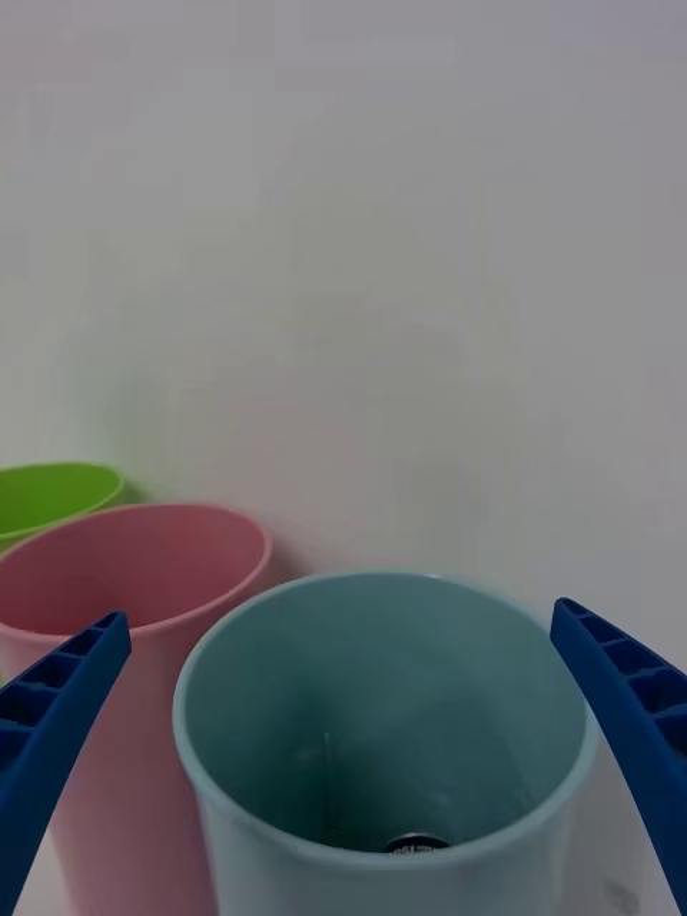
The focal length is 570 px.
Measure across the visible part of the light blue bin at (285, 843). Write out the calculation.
Actual span ≈ 14.4 cm
Edges: (176, 744), (596, 744)
Apparent span = 596 - 176 = 420 px
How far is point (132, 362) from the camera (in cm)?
44.8
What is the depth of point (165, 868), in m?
0.317
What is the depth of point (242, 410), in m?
0.385
